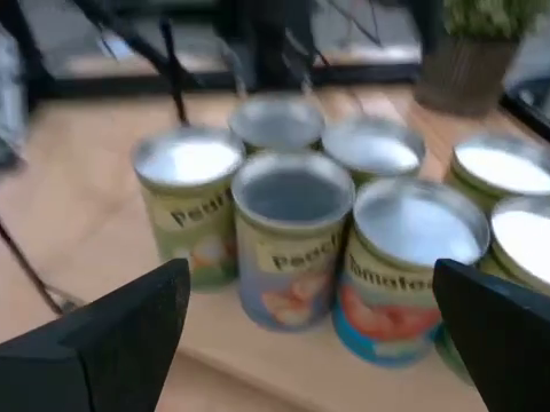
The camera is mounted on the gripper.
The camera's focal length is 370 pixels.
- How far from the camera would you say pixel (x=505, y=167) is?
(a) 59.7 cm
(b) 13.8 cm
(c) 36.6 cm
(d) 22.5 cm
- d
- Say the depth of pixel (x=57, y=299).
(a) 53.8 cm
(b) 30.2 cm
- b
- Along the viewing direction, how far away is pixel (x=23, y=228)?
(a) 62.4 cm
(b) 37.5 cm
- b
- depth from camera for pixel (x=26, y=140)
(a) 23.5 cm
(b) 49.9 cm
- b
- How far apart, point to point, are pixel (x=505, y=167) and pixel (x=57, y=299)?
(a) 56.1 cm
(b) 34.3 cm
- b
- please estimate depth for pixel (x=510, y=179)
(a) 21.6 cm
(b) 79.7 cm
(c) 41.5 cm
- a
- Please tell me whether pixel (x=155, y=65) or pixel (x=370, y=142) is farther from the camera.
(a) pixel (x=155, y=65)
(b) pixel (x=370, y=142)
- a
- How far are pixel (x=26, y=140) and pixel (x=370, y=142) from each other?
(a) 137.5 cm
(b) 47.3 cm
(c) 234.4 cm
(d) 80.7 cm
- b
